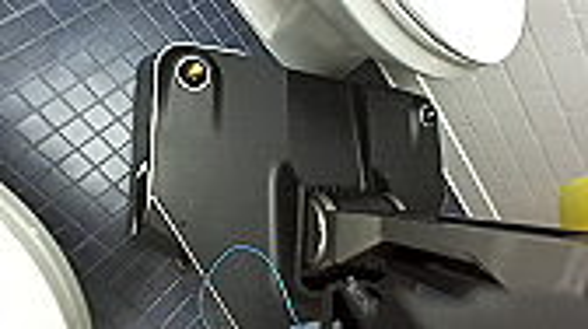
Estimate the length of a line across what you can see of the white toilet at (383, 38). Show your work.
Real size ≈ 58.3 cm
Edges: (260, 38), (519, 38)
Size in the image = 519 - 260 = 259 px
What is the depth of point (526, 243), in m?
0.26
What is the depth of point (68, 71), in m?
0.66
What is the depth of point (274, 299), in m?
0.51
